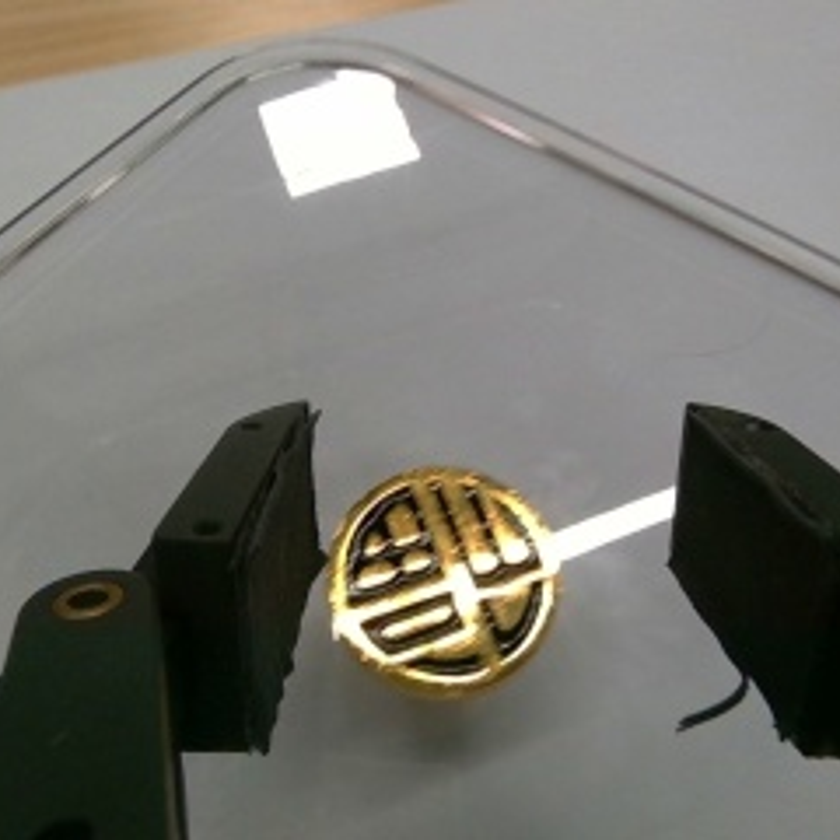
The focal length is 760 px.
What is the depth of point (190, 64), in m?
0.208
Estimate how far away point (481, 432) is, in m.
0.158
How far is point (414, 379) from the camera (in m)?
0.163
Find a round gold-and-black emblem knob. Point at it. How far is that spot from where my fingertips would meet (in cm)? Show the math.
Where the fingertips would meet: at (495, 470), depth ≈ 11.4 cm
Round gold-and-black emblem knob: at (442, 579), depth ≈ 10.7 cm
Ahead = object depth − fingertip depth = 10.7 − 11.4 = -0.7 cm
Right of the fingertips ≈ -0.8 cm
Down from the fingertips ≈ 1.5 cm
Straight-line distance = √(ahead² + right² + down²) = √((-0.7)² + (-0.8)² + 1.5²) = 1.8 cm
